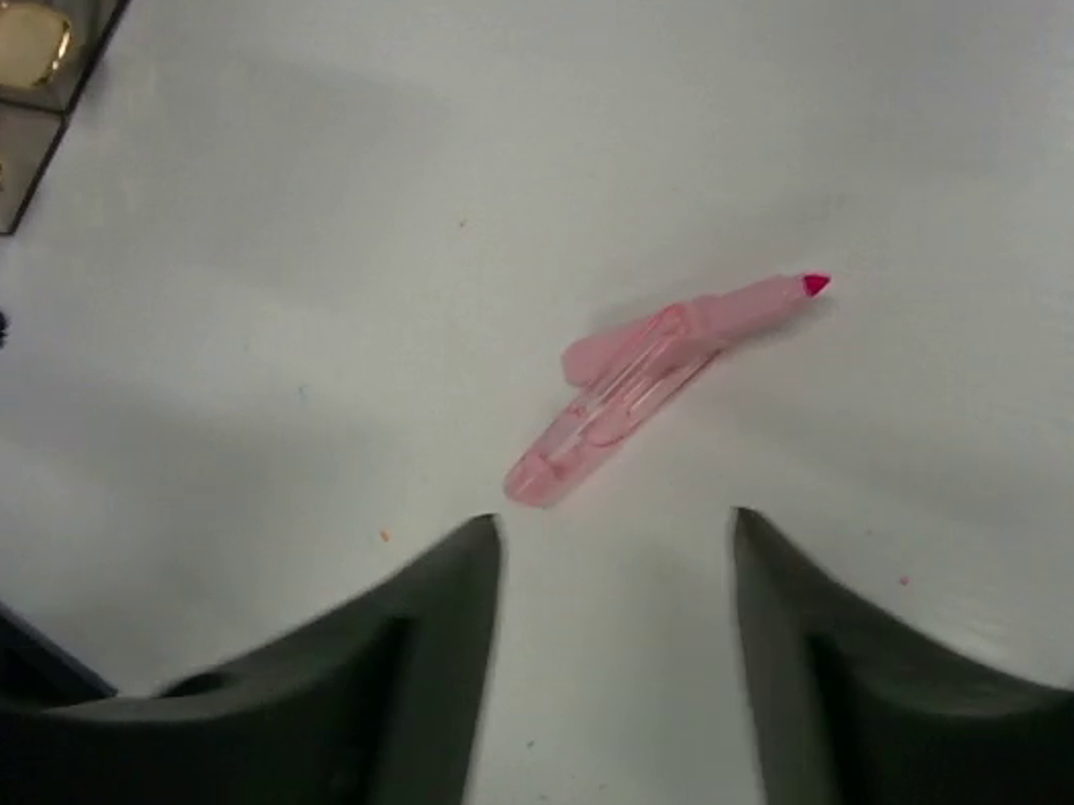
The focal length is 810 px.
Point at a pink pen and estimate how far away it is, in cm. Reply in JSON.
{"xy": [628, 390], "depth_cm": 23.8}
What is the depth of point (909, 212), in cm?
19.8
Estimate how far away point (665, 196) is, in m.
0.228
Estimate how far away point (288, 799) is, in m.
0.061
